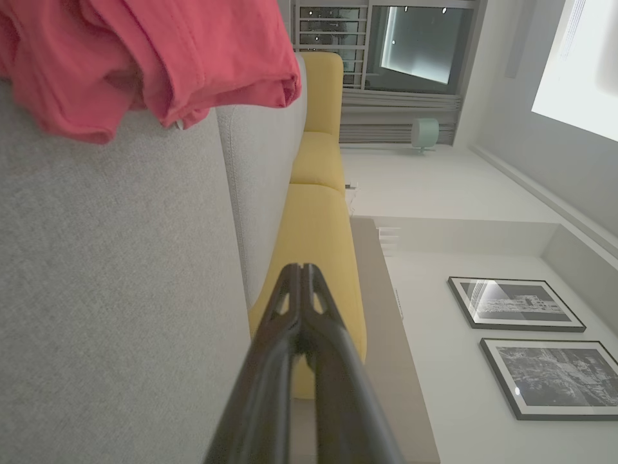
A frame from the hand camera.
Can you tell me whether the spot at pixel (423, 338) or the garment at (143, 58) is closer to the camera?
The garment at (143, 58)
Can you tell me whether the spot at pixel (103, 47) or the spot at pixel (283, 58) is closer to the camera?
The spot at pixel (103, 47)
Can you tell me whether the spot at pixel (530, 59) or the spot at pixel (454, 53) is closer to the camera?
The spot at pixel (530, 59)
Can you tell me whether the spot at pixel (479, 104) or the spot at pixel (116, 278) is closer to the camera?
The spot at pixel (116, 278)
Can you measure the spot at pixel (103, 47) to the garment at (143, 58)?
Approximately 0.014 metres
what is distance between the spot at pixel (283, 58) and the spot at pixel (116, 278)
Approximately 0.165 metres
